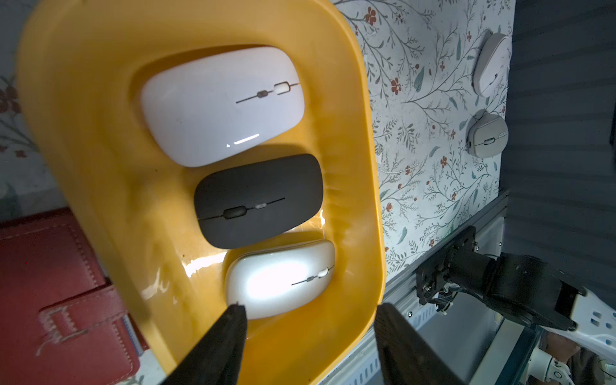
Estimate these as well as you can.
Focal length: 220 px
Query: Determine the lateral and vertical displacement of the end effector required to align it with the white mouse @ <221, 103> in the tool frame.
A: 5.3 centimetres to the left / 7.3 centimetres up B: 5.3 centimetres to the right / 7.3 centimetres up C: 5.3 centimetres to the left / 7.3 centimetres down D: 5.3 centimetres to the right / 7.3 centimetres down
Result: A
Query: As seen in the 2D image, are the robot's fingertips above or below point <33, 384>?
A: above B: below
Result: A
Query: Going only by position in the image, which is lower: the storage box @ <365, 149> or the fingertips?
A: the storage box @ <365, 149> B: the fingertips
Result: B
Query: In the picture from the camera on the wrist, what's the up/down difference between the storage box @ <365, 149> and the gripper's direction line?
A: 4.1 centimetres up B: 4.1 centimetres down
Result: A
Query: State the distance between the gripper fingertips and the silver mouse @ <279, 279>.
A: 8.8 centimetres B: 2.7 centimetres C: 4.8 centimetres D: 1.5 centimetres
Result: A
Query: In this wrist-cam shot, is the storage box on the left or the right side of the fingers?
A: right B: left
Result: A
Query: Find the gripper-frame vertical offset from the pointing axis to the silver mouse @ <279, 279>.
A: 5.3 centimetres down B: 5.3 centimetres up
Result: A
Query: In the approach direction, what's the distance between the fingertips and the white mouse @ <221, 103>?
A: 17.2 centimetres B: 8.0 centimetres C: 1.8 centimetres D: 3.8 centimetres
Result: B
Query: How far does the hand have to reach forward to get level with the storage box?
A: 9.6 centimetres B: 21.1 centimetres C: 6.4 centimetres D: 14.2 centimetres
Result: A
